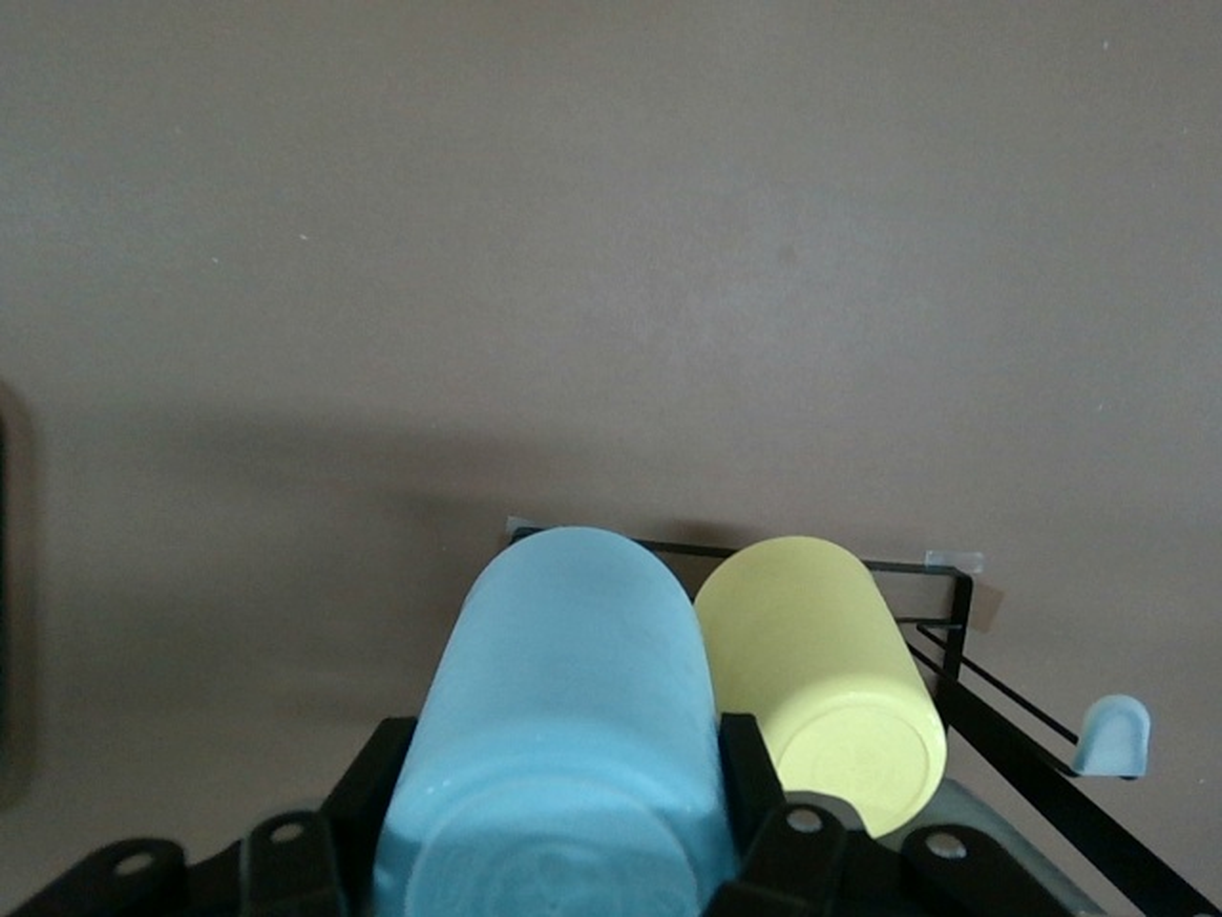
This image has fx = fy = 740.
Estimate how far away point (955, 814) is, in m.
0.347
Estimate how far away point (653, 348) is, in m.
0.351
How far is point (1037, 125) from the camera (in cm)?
34.9
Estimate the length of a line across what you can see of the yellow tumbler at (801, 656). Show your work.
Actual size ≈ 10.0 cm
Edges: (747, 547), (889, 830)
Size in the image = √((889 − 747)² + (830 − 547)²) = 317 px
